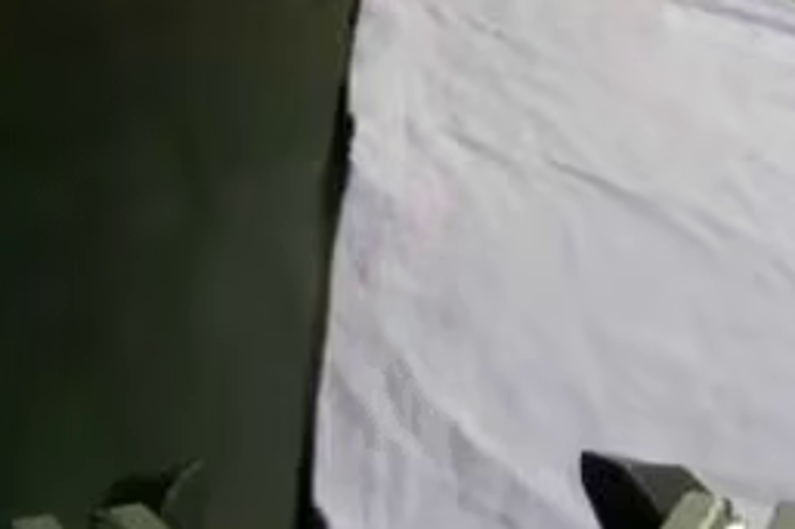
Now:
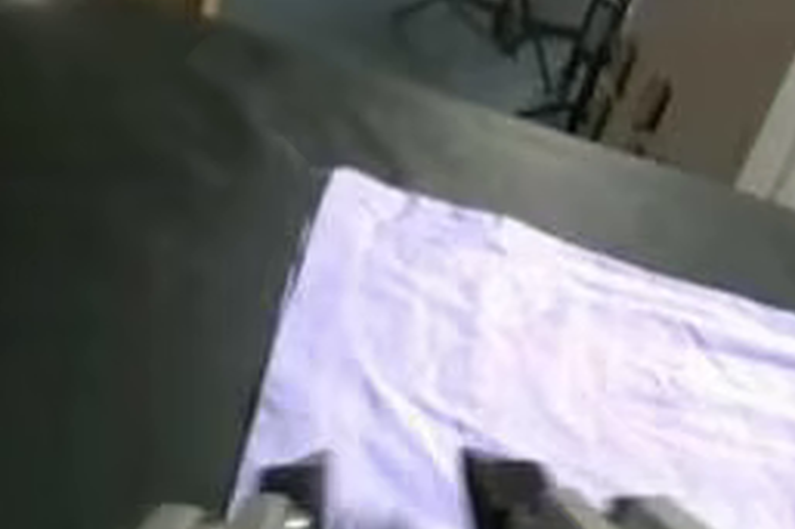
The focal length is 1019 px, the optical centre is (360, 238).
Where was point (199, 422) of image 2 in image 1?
[337, 94]
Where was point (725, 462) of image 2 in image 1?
[739, 142]
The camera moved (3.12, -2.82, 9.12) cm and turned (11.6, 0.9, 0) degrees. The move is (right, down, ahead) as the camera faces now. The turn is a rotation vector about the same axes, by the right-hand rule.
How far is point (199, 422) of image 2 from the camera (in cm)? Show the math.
Match in image 1: (337, 94)
Lens distortion: small
With the camera's turn undone = (337, 94) rotated by (-11.6, -0.9, 0) degrees = (321, 301)
Parallax in x = 321 - 199 = 122 px
Pixels from centre = 321 - 360 = -39 px
Depth = (focal length * move right - pixels from centre * move ahead) / parallax = (1019 * 3.12 - (-39) * 9.12) / 122 = (3179.28 - (-355.68)) / 122 = 3534.96 / 122 = 29.0 cm
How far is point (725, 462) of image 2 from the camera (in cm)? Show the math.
Match in image 1: (739, 142)
Lens distortion: small
With the camera's turn undone = (739, 142) rotated by (-11.6, -0.9, 0) degrees = (721, 349)
Parallax in y = 349 - 462 = -113 px
Pixels from centre = 349 - 238 = 111 px
Depth = (focal length * move down - pixels from centre * move ahead) / parallax = (1019 * (-2.82) - 111 * 9.12) / (-113) = (-2873.58 - 1012.32) / (-113) = -3885.9 / (-113) = 34.4 cm
